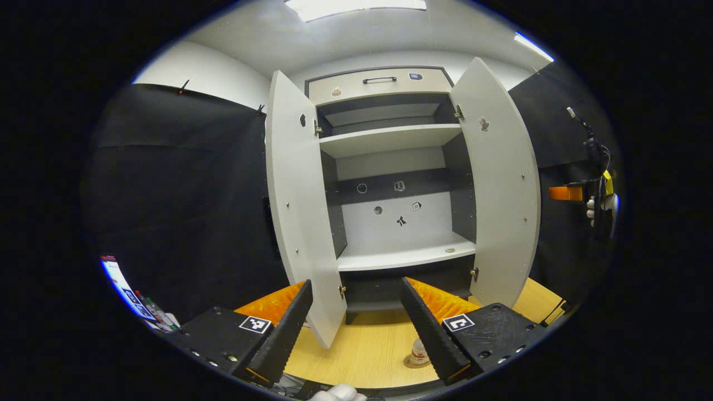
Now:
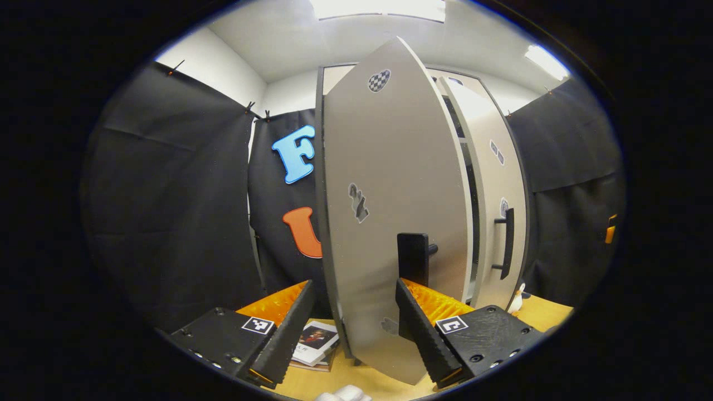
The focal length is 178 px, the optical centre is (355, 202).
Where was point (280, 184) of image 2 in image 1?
hidden
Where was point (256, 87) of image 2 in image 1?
[263, 89]
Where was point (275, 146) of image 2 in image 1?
hidden
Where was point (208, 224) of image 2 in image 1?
[236, 209]
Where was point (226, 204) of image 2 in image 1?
[250, 193]
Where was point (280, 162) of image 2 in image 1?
hidden
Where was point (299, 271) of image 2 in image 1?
hidden
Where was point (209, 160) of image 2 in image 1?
[233, 159]
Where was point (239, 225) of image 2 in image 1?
[262, 209]
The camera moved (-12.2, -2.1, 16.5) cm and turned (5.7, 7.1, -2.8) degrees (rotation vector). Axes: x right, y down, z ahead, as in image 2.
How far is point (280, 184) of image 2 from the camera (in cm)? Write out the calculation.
Match in image 1: hidden, so can't triangulate
Depth by eye ≈ 87.7 cm
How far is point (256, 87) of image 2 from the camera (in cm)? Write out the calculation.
Match in image 1: (263, 89)
Lens distortion: too large to triangulate
Depth by eye ≈ 120.4 cm
